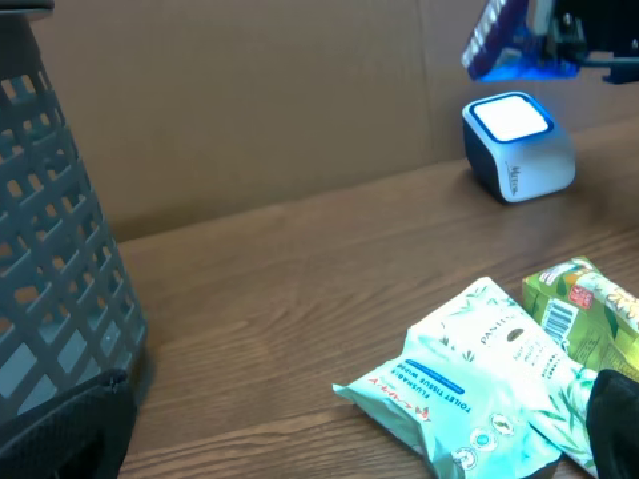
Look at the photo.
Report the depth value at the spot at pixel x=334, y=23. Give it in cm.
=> 53.8cm
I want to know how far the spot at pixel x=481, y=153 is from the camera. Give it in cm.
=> 48.5cm
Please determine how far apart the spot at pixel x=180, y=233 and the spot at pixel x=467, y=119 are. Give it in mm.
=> 415mm
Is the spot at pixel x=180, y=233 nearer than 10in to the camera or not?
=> nope
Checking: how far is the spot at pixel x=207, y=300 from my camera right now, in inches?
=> 18.1in
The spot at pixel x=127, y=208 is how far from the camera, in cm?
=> 65.9cm
